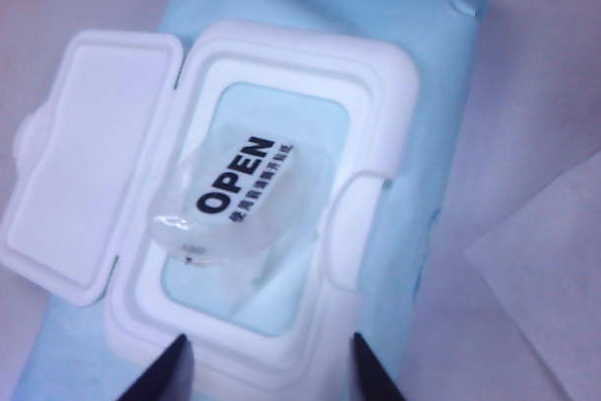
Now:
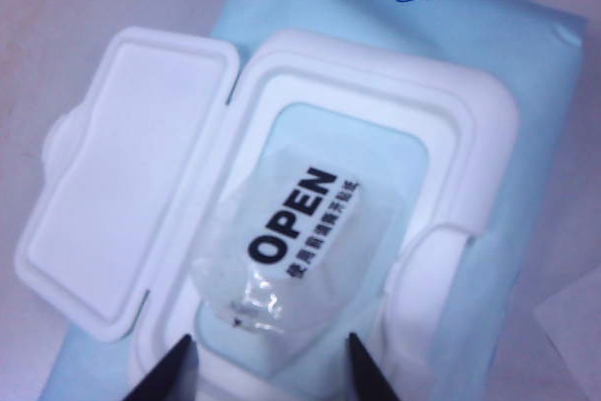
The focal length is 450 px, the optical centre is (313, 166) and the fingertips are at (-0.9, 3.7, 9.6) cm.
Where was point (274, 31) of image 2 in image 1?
[211, 22]
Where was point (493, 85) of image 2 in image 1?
[397, 53]
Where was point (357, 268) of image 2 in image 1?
[294, 215]
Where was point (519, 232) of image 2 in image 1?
[430, 175]
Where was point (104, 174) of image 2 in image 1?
[71, 162]
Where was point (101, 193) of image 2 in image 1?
[69, 178]
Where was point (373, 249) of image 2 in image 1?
[308, 199]
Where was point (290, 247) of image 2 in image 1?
[232, 200]
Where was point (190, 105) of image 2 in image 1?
[143, 93]
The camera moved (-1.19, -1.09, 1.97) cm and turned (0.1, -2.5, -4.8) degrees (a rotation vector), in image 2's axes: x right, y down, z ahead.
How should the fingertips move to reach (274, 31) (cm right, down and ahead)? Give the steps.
Match in image 1: (211, 22)
Lens distortion: small
With the camera's turn undone = (211, 22) rotated by (-0.1, 2.5, 4.8) degrees = (244, 17)
Shift in x = 244 - 274 = -30 px
Pixels from centre = 244 - 313 = -69 px
Depth = (focal length * move right - pixels from centre * move ahead) / shift = (450 * (-1.19) - (-69) * 1.97) / (-30) = (-535.5 - (-135.93)) / (-30) = -399.57 / (-30) = 13.3 cm
Right of the camera = (x - centre x) * depth / focal length = (274 - 313) * 13.3 / 450 = -1.2 cm
Down from the camera = (y - centre y) * depth / focal length = (31 - 166) * 13.3 / 450 = -4.0 cm
From the fingertips = (right, down, depth) - fingertips = (-1.2, -4.0, 13.3) - (-0.9, 3.7, 9.6) = (-0.3, -7.7, 3.7) cm
Between the fingers? no
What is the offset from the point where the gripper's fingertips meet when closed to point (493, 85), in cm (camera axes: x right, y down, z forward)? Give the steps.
Match in image 1: (397, 53)
Lens distortion: small
With the camera's turn undone = (397, 53) rotated by (-0.1, 2.5, 4.8) degrees = (427, 61)
Shift in x = 427 - 493 = -66 px
Pixels from centre = 427 - 313 = 114 px
Depth = (focal length * move right - pixels from centre * move ahead) / shift = (450 * (-1.19) - 114 * 1.97) / (-66) = (-535.5 - 224.58) / (-66) = -760.08 / (-66) = 11.5 cm
Right of the camera = (x - centre x) * depth / focal length = (493 - 313) * 11.5 / 450 = 4.6 cm
Down from the camera = (y - centre y) * depth / focal length = (85 - 166) * 11.5 / 450 = -2.1 cm
From the fingertips = (right, down, depth) - fingertips = (4.6, -2.1, 11.5) - (-0.9, 3.7, 9.6) = (5.5, -5.8, 1.9) cm
Between the fingers? no
